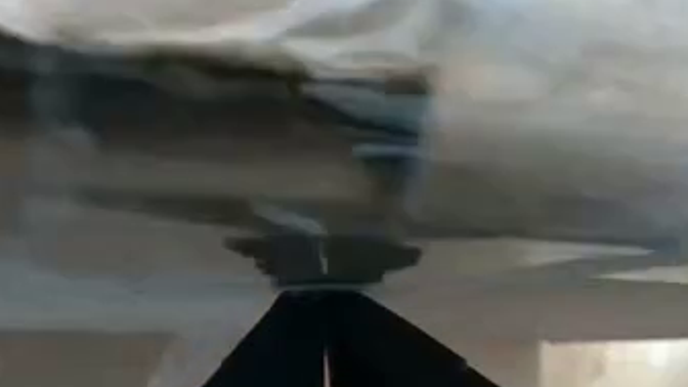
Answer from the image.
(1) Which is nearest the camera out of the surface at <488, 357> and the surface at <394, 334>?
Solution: The closer one is the surface at <394, 334>.
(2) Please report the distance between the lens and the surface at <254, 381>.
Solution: Its depth is about 6.8 centimeters.
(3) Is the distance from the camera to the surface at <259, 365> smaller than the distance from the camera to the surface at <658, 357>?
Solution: Yep
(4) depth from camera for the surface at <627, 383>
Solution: That's 43.5 centimeters.
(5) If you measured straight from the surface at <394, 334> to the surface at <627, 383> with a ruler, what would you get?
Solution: Straight line: 40.4 centimeters.
